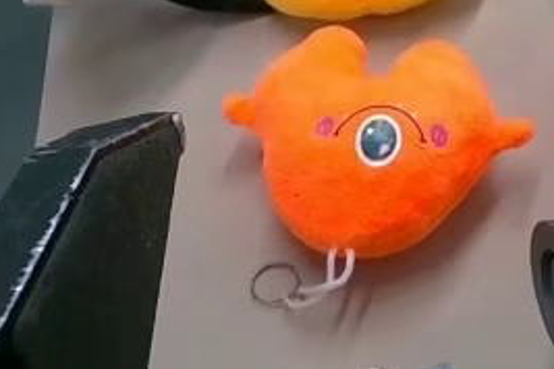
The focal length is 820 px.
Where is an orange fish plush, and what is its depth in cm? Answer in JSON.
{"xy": [372, 156], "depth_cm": 27.3}
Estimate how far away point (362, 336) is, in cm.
26.8
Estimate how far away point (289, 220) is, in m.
0.278
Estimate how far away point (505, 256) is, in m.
0.290
